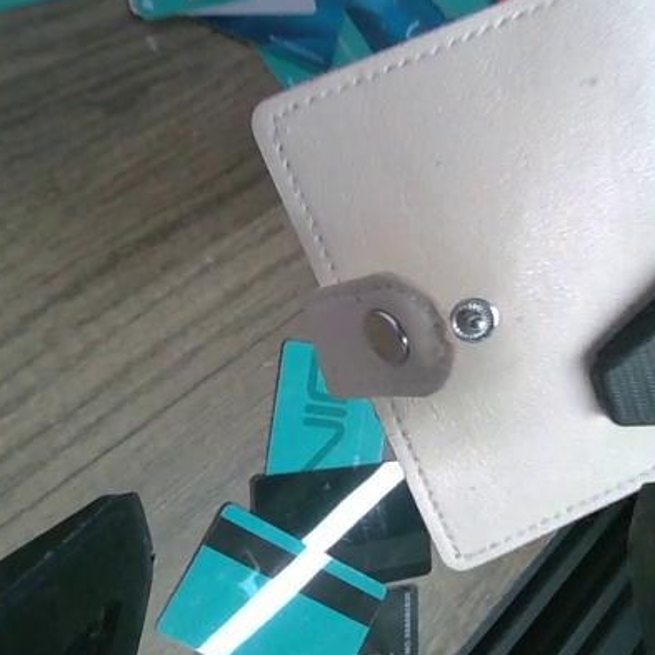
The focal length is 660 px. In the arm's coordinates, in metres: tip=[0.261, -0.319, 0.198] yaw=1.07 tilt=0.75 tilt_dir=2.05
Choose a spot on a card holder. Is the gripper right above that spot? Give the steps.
Card holder: pixel (500, 177)
Spot straight below the gripper: (171, 451)
Error right in the picture ~ 0.024 m
Error up in the picture ~ 0.059 m
Picture right, in the arm's axes = (cos(yaw), sin(yaw)) = (cos(1.07), sin(1.07)) = (0.480, 0.877)
Picture up, in the arm's axes = (-sin(yaw), cos(yaw)) = (-0.877, 0.480)
Move = error right * picture right + error up * picture up = 0.024 * (0.480, 0.877) + 0.059 * (-0.877, 0.480) = (-0.040, 0.049) m
Goal = tip + move = (0.261, -0.319) + (-0.040, 0.049) = (0.221, -0.270) m
Length of the move = sqrt((-0.040)**2 + 0.049**2) = 0.063 m
Lined up (within 0.02 m)? 0.063 >= 0.02, so no
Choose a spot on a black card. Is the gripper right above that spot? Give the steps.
Black card: pixel (389, 545)
Spot straight below the gripper: (171, 451)
Error right in the picture ~ 0.099 m
Error up in the picture ~ -0.045 m
Picture right, in the arm's axes = (cos(yaw), sin(yaw)) = (cos(1.07), sin(1.07)) = (0.480, 0.877)
Picture up, in the arm's axes = (-sin(yaw), cos(yaw)) = (-0.877, 0.480)
Move = error right * picture right + error up * picture up = 0.099 * (0.480, 0.877) + (-0.045) * (-0.877, 0.480) = (0.087, 0.065) m
Goal = tip + move = (0.261, -0.319) + (0.087, 0.065) = (0.348, -0.254) m
Length of the move = sqrt(0.087**2 + 0.065**2) = 0.109 m
Lined up (within 0.02 m)? 0.109 >= 0.02, so no
